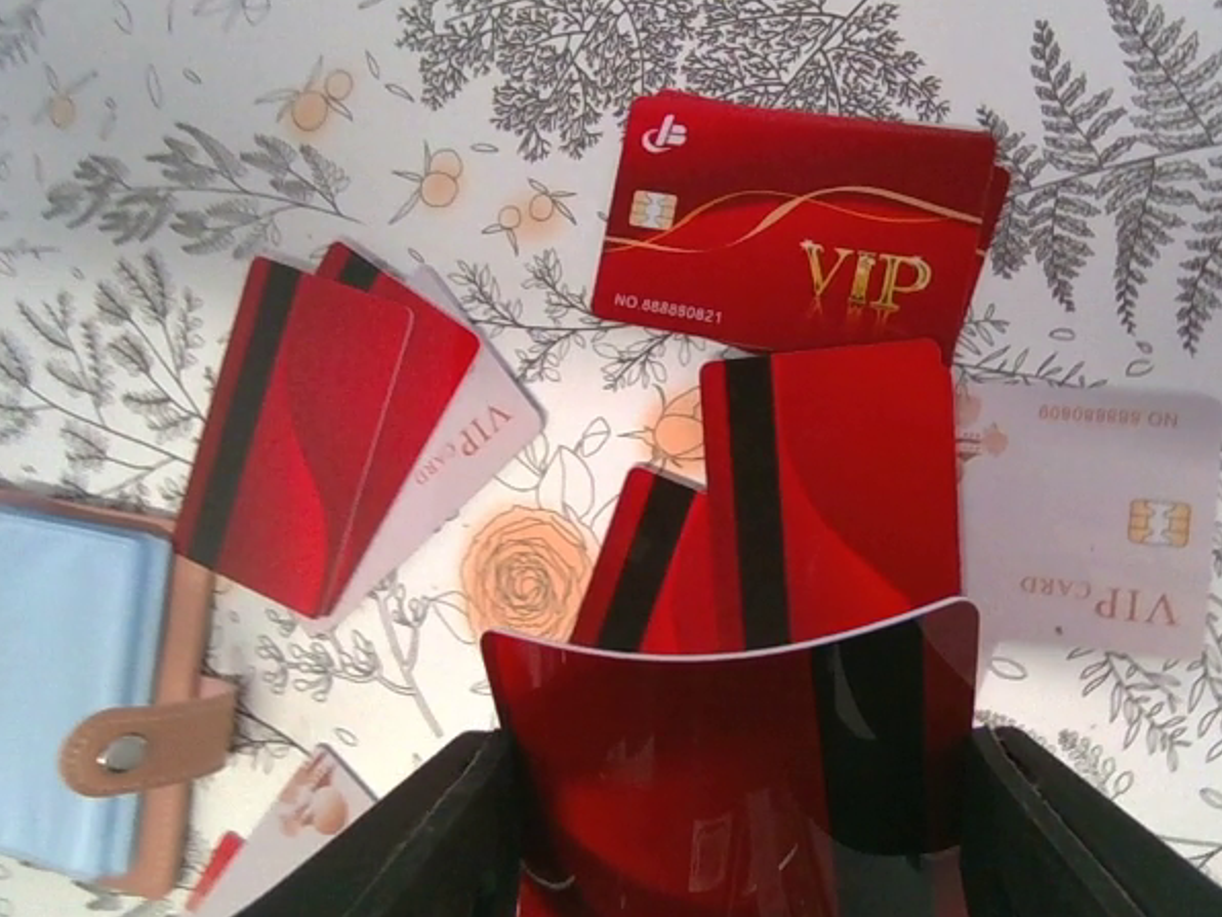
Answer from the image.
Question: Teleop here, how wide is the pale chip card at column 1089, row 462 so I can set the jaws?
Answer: Best guess: 49 mm.

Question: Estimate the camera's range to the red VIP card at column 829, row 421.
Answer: It's roughly 195 mm from the lens.

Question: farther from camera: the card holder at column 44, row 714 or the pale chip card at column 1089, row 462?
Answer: The card holder, it's more distant.

